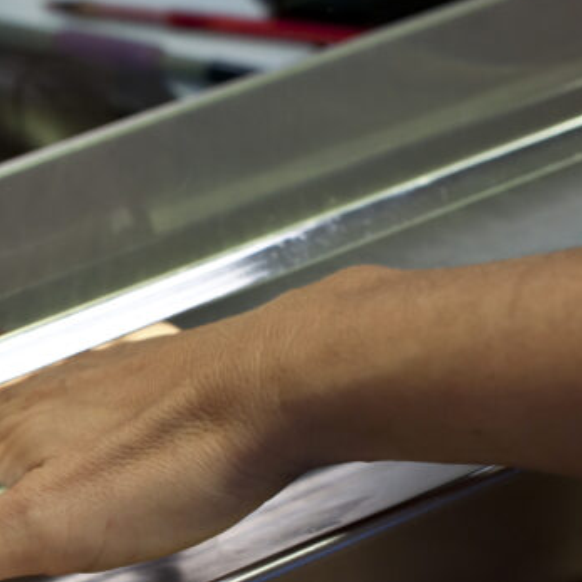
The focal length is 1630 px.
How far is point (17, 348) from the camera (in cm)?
37.9
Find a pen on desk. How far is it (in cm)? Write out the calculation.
Pixel: (212, 20)
Endpoints: (47, 4), (359, 34)
Apparent size = √((359 − 47)² + (34 − 4)²) = 313 px
Real size ≈ 10.4 cm
Depth = focal length × real size ÷ apparent size = 1630 × 10.4 ÷ 313 = 54.2 cm
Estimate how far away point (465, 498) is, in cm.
40.4
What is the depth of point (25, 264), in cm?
39.9
